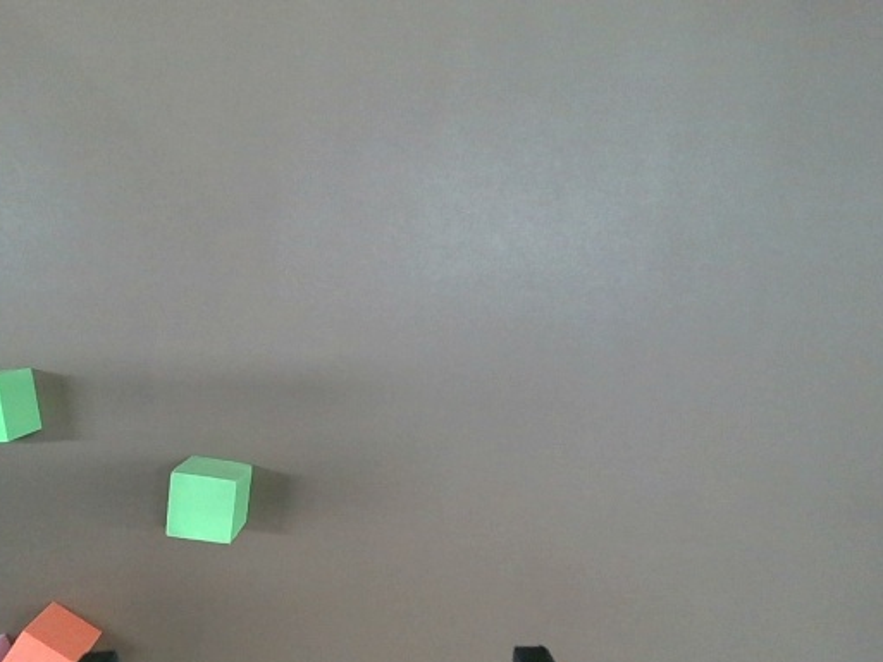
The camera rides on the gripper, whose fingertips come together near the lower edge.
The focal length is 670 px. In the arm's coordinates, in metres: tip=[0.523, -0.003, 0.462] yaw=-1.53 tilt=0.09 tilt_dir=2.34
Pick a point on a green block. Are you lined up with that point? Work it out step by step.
Green block: at (209, 489)
Where the gripper would land: (383, 390)
Gap right in the picture ≈ -0.149 m
Gap up in the picture ≈ -0.077 m
Picture right, in the arm's axes = (cos(yaw), sin(yaw)) = (cos(-1.53), sin(-1.53)) = (0.041, -0.999)
Picture up, in the arm's axes = (-sin(yaw), cos(yaw)) = (0.999, 0.041)
Move = gap right × picture right + gap up × picture up = -0.149 × (0.041, -0.999) + (-0.077) × (0.999, 0.041) = (-0.083, 0.146) m
Goal = tip + move = (0.523, -0.003) + (-0.083, 0.146) = (0.440, 0.143) m
Distance to move = √((-0.083)² + 0.146²) = 0.168 m
Lined up (within 0.02 m)? 0.168 ≥ 0.02, so no
